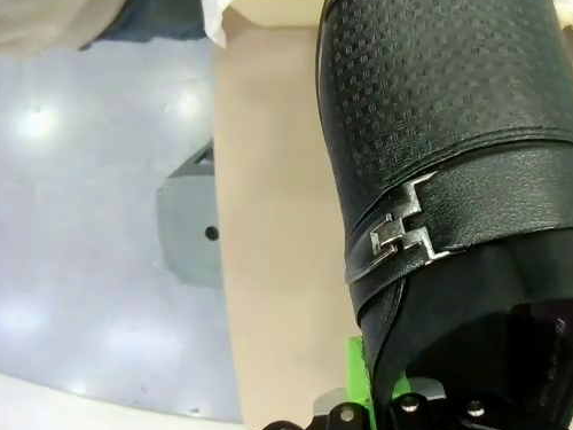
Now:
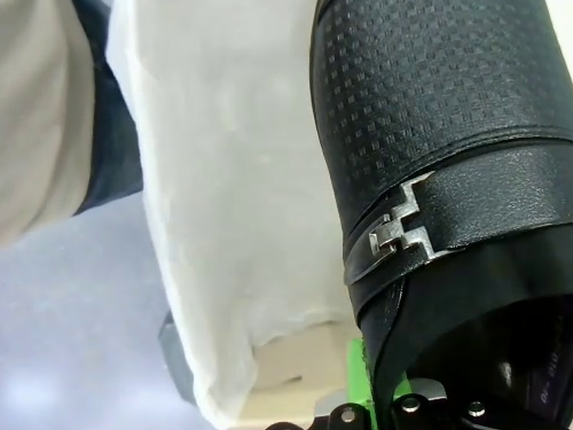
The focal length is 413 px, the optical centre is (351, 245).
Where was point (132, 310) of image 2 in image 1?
[136, 198]
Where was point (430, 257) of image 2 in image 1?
moved
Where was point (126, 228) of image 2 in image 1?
[147, 111]
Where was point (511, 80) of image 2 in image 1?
moved
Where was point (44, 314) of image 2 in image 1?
[45, 199]
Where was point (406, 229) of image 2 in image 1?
moved
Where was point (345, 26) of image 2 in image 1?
moved
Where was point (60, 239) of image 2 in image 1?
[77, 118]
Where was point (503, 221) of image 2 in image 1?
moved
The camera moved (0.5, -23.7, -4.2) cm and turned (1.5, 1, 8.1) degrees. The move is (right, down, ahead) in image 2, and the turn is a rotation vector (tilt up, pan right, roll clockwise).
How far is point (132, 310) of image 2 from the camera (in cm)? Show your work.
In image 1: (136, 198)
Lens distortion: too large to triangulate
Depth by eye ≈ 125.0 cm
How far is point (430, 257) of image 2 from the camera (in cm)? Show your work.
In image 1: it moved, so can't triangulate
Depth by eye ≈ 9.4 cm
